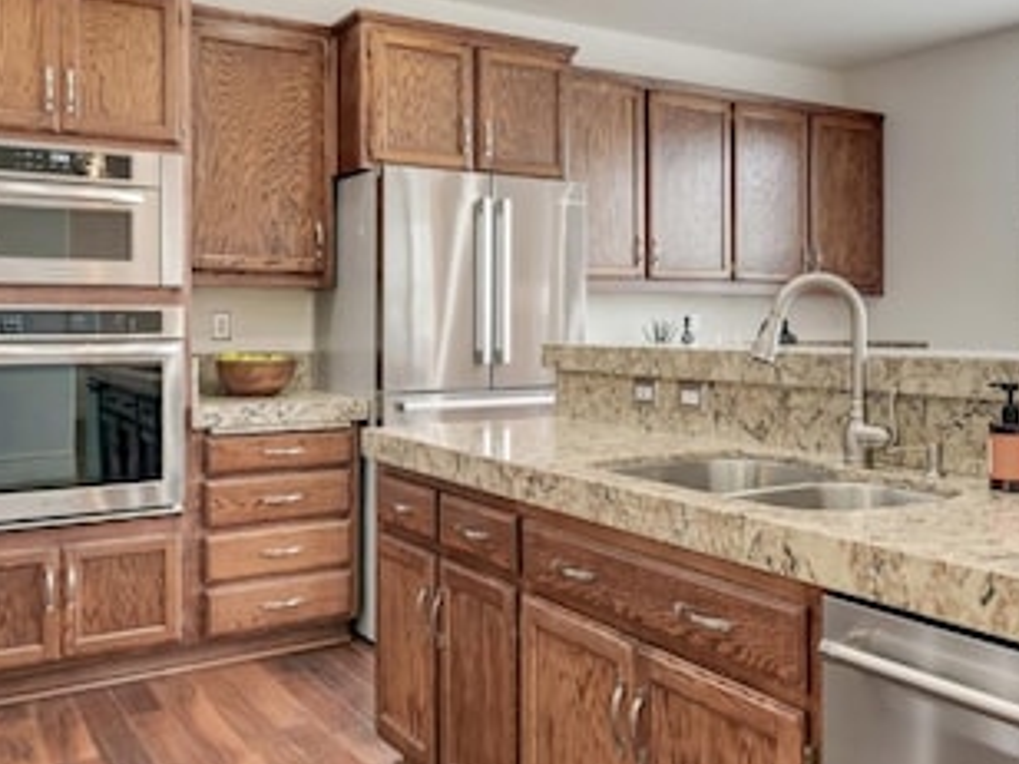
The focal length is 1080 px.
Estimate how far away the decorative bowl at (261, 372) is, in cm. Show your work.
Edge pixels: (214, 367), (298, 367)
Physical size ≈ 31.9 cm
Apparent size = 298 - 214 = 84 px
Distance = focal length · physical size / apparent size = 1080 · 31.9 / 84 = 410.1 cm
